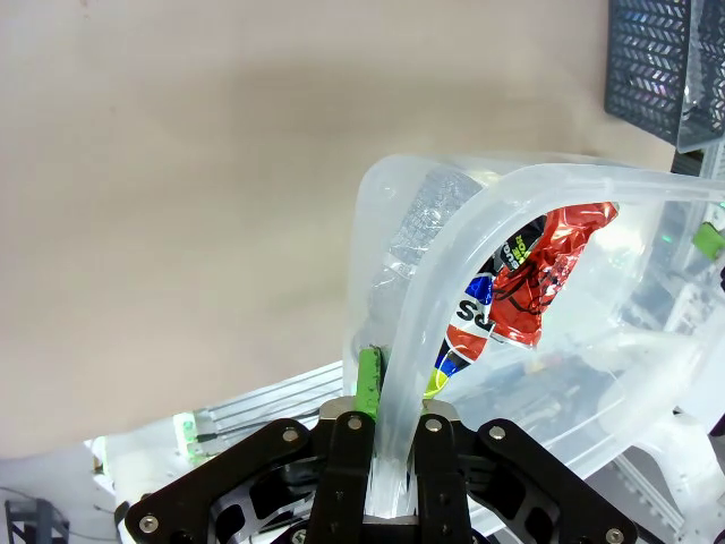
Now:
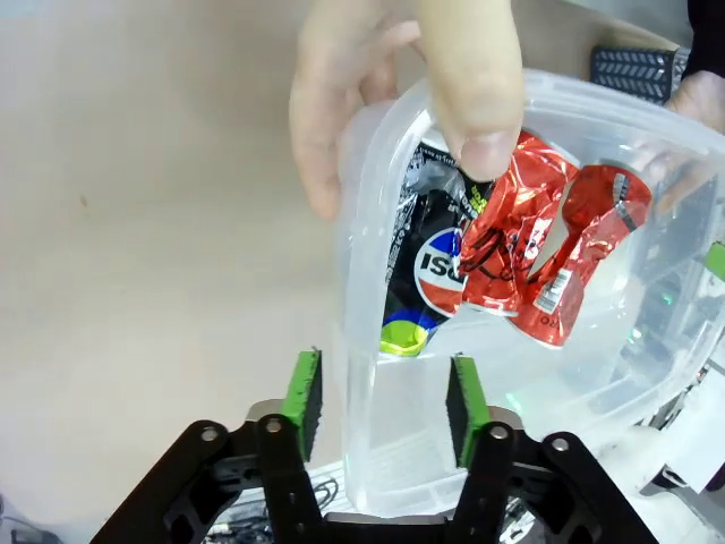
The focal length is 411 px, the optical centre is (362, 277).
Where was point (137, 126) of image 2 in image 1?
out of view
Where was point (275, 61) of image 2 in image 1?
out of view
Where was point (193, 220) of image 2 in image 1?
[204, 19]
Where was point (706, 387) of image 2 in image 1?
[712, 323]
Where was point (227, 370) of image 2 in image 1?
[230, 215]
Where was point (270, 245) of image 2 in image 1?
[289, 53]
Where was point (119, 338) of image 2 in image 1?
[102, 170]
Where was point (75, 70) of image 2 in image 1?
out of view
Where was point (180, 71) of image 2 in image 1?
out of view
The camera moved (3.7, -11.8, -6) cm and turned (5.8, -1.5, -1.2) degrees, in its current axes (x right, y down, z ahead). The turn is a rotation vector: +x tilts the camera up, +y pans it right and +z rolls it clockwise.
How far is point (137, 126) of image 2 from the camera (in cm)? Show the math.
In image 1: out of view, so can't triangulate
Depth by eye ~ 27.3 cm
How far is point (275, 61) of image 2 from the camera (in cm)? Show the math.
In image 1: out of view, so can't triangulate
Depth by eye ~ 29.3 cm
